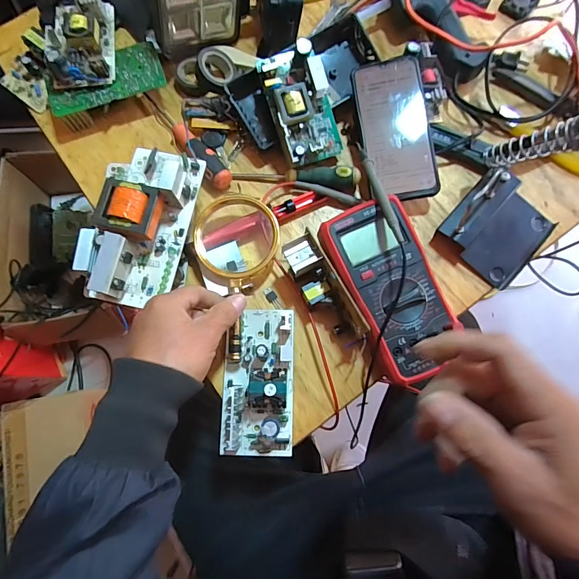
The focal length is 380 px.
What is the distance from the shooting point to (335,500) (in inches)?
18.84

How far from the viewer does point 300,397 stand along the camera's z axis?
396mm

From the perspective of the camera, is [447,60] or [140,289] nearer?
[140,289]

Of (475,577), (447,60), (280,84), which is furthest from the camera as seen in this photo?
(447,60)

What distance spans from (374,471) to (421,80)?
1.627 ft

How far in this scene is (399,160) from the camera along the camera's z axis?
16.86 inches

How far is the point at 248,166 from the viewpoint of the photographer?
1.510 ft

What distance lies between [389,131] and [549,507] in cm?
37.7

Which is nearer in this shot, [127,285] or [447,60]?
[127,285]

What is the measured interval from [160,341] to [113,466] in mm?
89

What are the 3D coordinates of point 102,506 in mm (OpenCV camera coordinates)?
(-116, 134, 235)

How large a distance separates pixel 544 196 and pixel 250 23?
432mm

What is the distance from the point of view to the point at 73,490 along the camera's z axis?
0.239 m

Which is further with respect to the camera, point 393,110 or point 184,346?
point 393,110

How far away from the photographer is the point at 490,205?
423mm

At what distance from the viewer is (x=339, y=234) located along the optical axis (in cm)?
38.7

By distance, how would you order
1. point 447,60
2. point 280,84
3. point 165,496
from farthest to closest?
point 447,60 → point 280,84 → point 165,496

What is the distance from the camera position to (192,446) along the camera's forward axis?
1.510ft

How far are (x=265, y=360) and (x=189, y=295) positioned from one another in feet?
0.354

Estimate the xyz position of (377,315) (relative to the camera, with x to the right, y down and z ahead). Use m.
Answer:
(0.086, 0.026, 0.375)

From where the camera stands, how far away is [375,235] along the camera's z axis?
0.390 metres

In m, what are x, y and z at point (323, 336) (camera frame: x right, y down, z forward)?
(0.037, 0.051, 0.411)

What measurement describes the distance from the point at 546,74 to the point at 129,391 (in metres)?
0.606
